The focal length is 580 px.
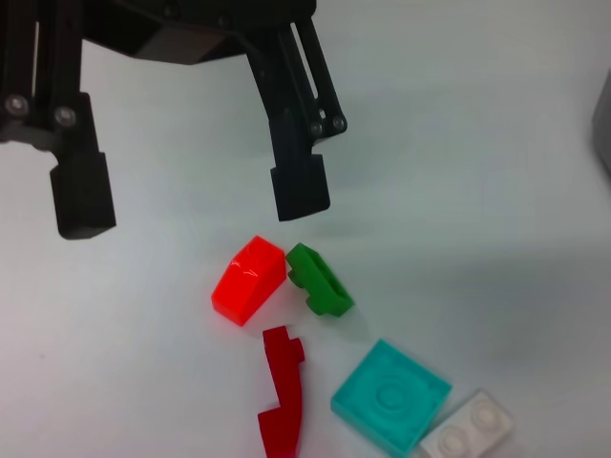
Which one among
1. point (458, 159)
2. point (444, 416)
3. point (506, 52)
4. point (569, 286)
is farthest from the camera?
point (506, 52)

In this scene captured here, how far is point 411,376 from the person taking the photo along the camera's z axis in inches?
8.40

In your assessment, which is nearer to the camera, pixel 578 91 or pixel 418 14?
pixel 578 91

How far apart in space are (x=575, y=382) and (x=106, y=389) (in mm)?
176

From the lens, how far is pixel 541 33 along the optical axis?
1.216ft

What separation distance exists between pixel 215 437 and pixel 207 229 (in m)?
0.10

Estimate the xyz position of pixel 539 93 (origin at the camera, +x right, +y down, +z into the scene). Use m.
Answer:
(0.130, -0.080, 0.331)

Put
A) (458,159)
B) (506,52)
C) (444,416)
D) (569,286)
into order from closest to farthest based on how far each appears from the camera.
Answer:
(444,416), (569,286), (458,159), (506,52)

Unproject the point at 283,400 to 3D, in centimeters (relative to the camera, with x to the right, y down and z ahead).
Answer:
(-1.0, 6.1, 21.0)

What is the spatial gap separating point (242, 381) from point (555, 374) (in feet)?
0.39

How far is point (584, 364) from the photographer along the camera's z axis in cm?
22.2

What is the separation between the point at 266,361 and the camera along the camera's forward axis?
227mm

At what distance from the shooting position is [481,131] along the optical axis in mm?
312

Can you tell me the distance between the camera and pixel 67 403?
0.714 feet

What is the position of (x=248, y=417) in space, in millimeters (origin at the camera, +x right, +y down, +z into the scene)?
(-23, 68, 213)

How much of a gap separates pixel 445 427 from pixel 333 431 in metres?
0.04

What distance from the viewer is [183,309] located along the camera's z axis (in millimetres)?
243

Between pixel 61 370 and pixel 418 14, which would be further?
pixel 418 14

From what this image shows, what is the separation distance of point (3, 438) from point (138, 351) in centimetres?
5.5

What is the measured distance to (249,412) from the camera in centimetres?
21.4

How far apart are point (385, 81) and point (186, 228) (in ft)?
0.50

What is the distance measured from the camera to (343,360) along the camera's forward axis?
0.23m

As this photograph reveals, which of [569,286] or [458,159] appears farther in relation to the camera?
[458,159]
